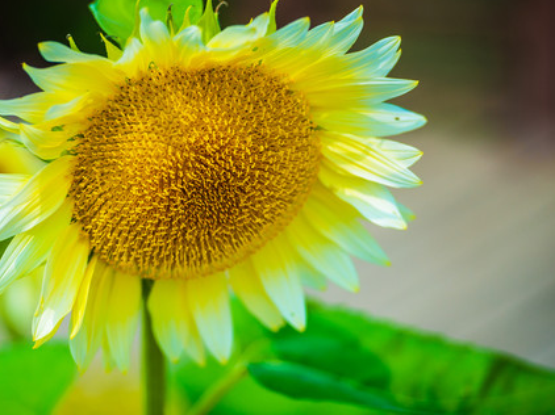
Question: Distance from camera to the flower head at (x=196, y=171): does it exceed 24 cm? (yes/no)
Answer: Yes.

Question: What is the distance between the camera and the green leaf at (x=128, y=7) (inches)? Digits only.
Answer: 15.7

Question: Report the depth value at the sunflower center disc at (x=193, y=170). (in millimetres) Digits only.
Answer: 416

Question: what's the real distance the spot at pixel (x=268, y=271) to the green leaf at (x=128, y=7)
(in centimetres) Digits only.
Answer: 12.7

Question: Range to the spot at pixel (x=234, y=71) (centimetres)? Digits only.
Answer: 41.3

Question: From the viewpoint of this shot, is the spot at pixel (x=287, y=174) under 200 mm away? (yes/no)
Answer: No.

